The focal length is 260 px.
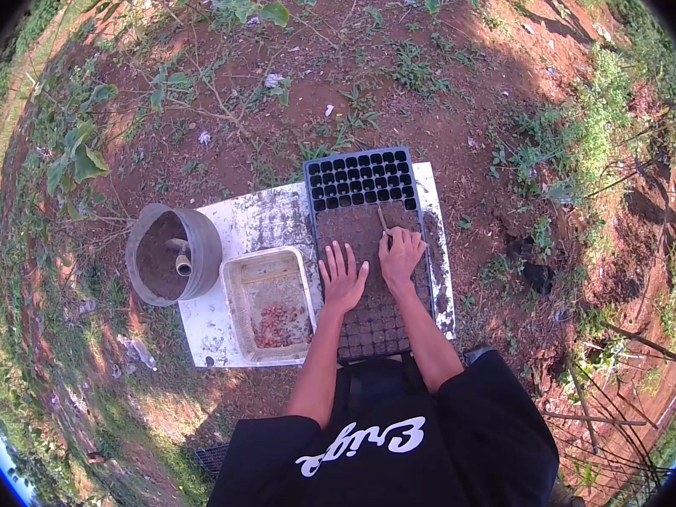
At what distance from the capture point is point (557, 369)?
126.6 cm

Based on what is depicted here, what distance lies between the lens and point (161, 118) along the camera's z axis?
1380mm

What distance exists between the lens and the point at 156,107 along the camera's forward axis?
1.293 ft

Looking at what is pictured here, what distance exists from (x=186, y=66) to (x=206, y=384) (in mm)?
2494

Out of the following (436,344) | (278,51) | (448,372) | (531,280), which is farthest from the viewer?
(278,51)

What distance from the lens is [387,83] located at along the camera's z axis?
1284 mm

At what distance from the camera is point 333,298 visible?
1.861 feet

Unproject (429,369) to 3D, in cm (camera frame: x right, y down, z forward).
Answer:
(16.4, 20.7, 40.8)

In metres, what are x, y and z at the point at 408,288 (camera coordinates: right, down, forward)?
(0.150, 0.075, 0.537)

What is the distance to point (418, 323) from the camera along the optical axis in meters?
0.47

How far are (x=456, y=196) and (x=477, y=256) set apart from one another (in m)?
0.36

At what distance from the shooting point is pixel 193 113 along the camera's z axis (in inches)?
56.94

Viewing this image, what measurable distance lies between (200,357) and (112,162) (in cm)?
211.4

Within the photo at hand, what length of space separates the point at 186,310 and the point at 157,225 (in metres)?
0.29

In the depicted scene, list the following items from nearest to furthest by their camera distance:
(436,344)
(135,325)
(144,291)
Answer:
(436,344)
(144,291)
(135,325)

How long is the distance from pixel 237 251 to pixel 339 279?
305 millimetres

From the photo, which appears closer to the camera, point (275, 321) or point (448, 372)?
point (448, 372)

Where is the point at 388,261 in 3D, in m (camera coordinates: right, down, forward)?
(0.111, 0.018, 0.568)

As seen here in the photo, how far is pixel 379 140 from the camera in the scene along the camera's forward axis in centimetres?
136.6

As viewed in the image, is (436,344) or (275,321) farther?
(275,321)

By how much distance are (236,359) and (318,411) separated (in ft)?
1.49

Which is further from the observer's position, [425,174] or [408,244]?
[425,174]

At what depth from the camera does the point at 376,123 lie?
1338 millimetres
